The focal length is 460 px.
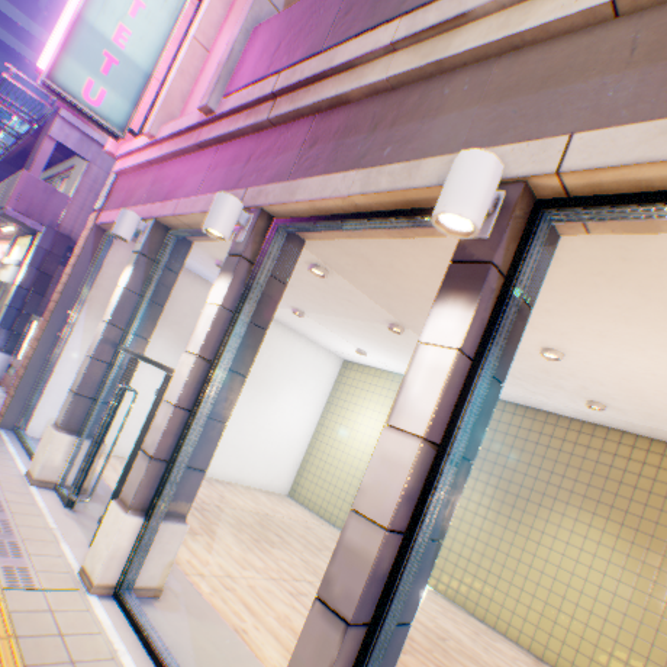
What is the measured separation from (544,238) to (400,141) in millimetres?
1414

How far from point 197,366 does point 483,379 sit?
3.01m

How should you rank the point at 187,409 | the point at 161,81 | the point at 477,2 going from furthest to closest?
the point at 161,81
the point at 187,409
the point at 477,2

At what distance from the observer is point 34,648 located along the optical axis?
3224 millimetres

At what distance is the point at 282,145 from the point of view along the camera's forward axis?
528 centimetres

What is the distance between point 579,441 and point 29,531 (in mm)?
9108

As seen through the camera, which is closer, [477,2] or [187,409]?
[477,2]

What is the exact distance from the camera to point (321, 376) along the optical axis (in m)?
13.7

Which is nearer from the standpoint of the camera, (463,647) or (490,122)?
(490,122)

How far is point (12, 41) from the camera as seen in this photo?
44.3 m

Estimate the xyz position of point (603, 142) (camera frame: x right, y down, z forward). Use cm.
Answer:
(148, -102, 269)

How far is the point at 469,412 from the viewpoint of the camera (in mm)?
2822

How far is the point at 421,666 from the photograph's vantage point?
5.55 metres

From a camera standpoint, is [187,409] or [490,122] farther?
[187,409]

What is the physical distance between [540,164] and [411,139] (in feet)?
4.01

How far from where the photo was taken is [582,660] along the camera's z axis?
7.35 meters

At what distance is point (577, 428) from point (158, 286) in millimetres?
8143

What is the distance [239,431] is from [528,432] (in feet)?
23.0

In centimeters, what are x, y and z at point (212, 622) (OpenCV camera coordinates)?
(-128, 307, 459)

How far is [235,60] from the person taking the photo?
654 centimetres

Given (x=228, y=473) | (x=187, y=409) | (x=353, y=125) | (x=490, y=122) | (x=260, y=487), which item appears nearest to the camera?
(x=490, y=122)

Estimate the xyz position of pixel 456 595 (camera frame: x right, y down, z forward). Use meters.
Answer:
(2.54, 5.43, 9.08)

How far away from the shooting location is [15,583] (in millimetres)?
3927
